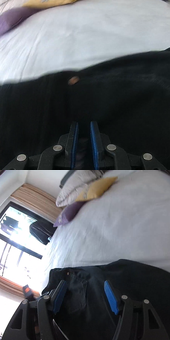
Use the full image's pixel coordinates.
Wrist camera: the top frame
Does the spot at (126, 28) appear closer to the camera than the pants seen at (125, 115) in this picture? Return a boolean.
false
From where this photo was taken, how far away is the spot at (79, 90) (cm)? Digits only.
16.2
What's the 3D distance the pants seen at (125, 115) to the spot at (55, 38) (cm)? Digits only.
31.9
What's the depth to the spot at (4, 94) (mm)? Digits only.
146
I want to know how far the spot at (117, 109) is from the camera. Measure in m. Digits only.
0.137
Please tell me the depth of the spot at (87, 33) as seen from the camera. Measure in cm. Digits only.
33.4
